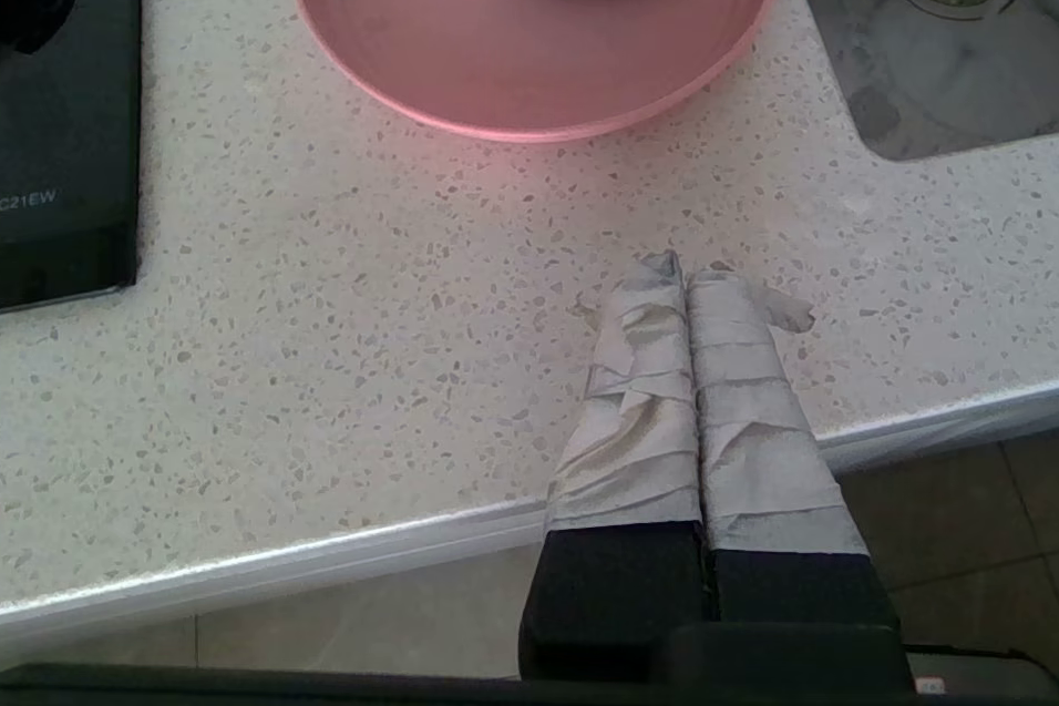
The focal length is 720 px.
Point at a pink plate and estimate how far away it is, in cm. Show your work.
Position in the image: (512, 59)
Opposite edges: (309, 24), (759, 24)
Span in the image = 759 − 309 = 450 px
Physical span ≈ 16.4 cm
Depth = focal length × physical span / span in the image = 720 × 16.4 / 450 = 26.2 cm
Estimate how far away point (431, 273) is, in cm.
26.7
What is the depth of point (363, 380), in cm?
25.5
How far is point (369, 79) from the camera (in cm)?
26.6
